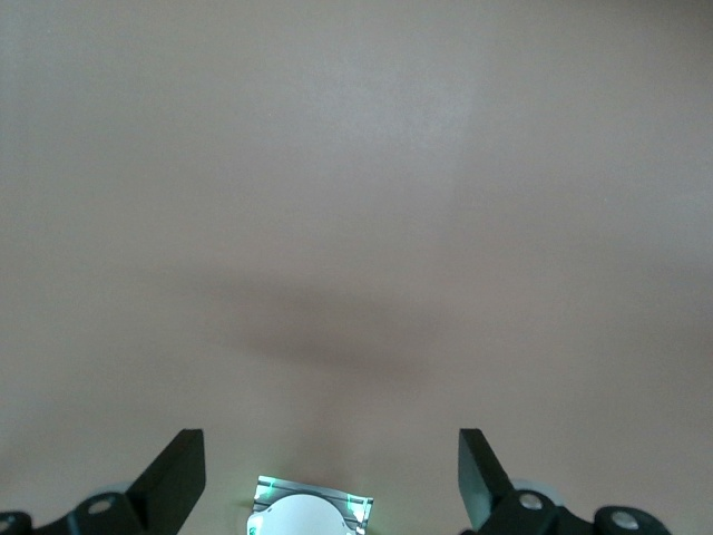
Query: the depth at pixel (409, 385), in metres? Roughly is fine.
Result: 0.67
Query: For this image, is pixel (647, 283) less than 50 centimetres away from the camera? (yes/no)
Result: No.
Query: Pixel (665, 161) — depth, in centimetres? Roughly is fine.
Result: 60
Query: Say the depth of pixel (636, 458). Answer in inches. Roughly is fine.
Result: 28
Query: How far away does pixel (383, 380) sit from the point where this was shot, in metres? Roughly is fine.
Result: 0.67
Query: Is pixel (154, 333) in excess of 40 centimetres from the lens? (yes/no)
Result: Yes.
